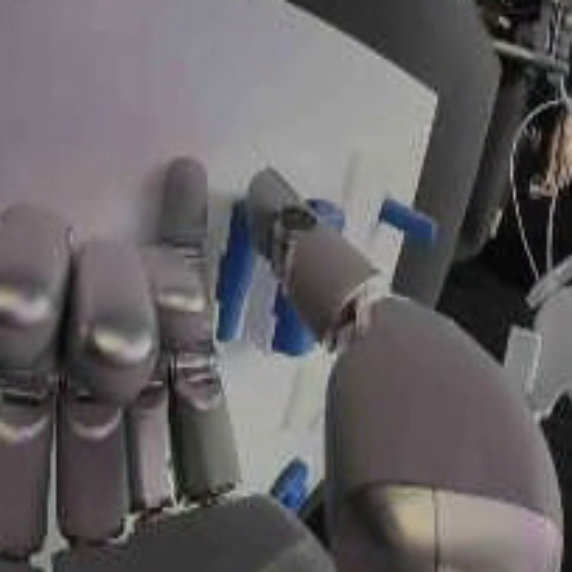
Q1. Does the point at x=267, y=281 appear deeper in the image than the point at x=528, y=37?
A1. No

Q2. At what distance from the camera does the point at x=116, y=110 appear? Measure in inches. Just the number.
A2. 3.9

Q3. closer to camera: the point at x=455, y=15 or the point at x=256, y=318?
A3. point at x=256, y=318

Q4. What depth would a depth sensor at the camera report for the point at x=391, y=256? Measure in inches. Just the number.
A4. 13.7

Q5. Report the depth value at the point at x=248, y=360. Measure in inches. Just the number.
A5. 8.1

